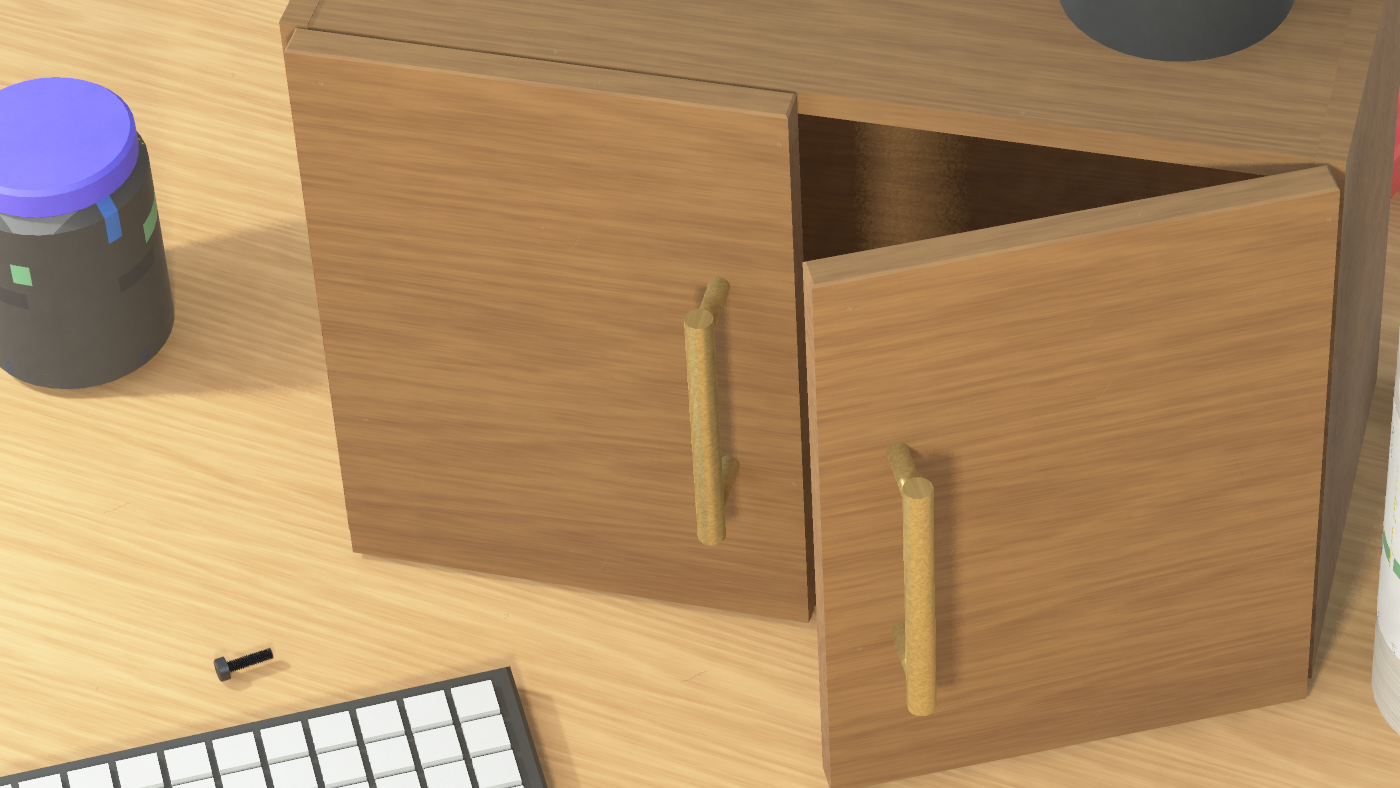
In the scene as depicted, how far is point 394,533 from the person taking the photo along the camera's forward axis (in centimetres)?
190.6

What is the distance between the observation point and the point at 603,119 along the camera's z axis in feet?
5.64

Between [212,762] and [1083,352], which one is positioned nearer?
[1083,352]

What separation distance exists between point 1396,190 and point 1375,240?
205 mm

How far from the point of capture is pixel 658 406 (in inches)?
71.51

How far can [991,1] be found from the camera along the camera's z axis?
1.74m

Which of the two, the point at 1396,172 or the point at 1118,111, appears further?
the point at 1396,172

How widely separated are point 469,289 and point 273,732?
191mm

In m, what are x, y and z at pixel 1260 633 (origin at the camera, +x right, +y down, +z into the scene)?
(0.215, 0.092, 1.808)

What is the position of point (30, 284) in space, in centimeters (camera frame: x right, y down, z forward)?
(-27.7, -4.5, 195.2)

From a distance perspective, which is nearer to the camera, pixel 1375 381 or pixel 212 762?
pixel 212 762

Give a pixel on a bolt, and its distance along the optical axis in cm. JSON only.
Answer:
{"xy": [240, 663], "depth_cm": 187.5}

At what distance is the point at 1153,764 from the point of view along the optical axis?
5.983ft

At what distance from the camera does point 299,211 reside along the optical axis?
207.6 centimetres

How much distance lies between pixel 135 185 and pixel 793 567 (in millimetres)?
323

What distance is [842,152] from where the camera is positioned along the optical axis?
195.8 cm

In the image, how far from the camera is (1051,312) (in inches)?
65.57

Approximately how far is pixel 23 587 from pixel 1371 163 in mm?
571
